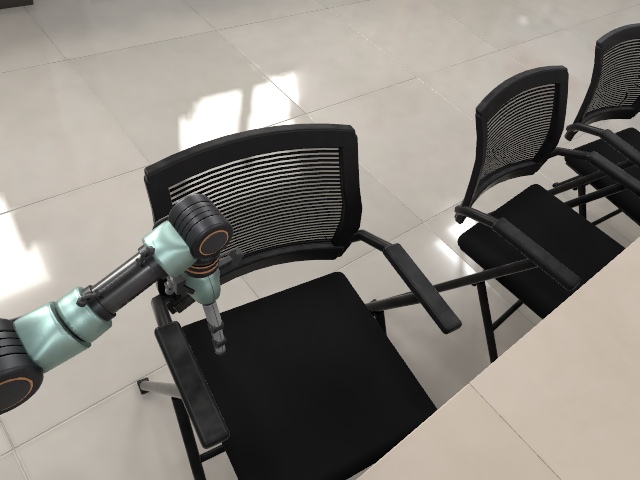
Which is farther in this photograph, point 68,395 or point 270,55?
point 270,55

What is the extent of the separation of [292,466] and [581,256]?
41.32 inches

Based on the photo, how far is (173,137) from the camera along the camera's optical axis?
2.248m

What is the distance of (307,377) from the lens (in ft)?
3.683

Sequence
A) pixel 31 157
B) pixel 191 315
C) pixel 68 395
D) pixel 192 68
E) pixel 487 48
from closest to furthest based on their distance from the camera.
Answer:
pixel 68 395
pixel 191 315
pixel 31 157
pixel 192 68
pixel 487 48

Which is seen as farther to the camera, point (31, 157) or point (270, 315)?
point (31, 157)

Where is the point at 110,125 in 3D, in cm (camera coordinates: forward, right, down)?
(221.8, -88.0, -48.1)

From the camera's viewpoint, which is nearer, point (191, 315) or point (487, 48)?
point (191, 315)

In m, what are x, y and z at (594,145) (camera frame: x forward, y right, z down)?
(1.950, 1.013, -0.349)

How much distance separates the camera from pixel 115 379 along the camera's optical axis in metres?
1.526

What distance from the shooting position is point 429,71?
3.037m

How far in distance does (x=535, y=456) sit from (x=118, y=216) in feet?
5.202

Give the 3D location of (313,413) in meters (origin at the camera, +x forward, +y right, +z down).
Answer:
(1.074, -0.013, 0.353)

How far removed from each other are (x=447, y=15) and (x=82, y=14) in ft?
7.486

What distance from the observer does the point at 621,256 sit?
1.158 meters

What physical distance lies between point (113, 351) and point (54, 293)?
28.8cm

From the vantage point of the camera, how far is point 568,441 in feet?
2.762

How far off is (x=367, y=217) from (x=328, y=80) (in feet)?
3.187

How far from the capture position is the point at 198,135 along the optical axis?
7.505ft

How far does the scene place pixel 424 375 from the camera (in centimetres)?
173.4

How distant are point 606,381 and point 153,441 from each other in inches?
44.23

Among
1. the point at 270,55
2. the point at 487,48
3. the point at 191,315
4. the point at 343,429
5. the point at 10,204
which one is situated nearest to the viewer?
the point at 343,429

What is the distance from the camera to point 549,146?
5.416 ft
